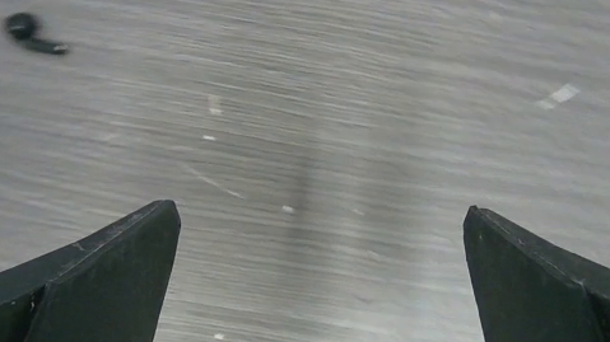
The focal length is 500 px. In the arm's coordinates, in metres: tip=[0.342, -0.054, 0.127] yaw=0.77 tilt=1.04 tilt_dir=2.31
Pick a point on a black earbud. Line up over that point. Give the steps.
Black earbud: at (22, 26)
Going straight down, the gripper lands at: (308, 224)
Offset right in the image: about -0.150 m
Offset up in the image: about 0.101 m
Image right, in the arm's axes = (cos(yaw), sin(yaw)) = (cos(0.77), sin(0.77)) = (0.718, 0.696)
Image up, in the arm's axes = (-sin(yaw), cos(yaw)) = (-0.696, 0.718)
Move = offset right * image right + offset up * image up = -0.150 * (0.718, 0.696) + 0.101 * (-0.696, 0.718) = (-0.178, -0.032) m
New position = tip + move = (0.342, -0.054) + (-0.178, -0.032) = (0.164, -0.086) m
Length of the move = sqrt((-0.178)^2 + (-0.032)^2) = 0.181 m
Lined up to begin with (within 0.02 m)? 0.181 >= 0.02, so no
